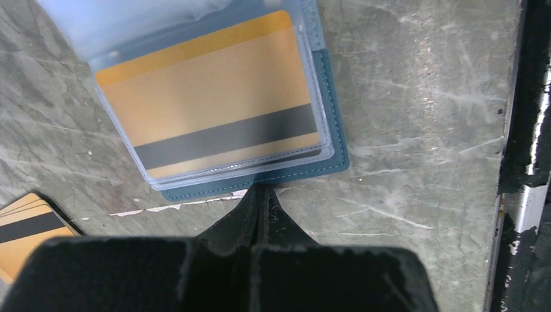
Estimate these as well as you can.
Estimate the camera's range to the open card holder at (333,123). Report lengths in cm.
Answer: 12.6 cm
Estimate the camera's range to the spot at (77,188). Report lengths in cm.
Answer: 16.8 cm
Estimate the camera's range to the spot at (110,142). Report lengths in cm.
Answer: 14.9 cm
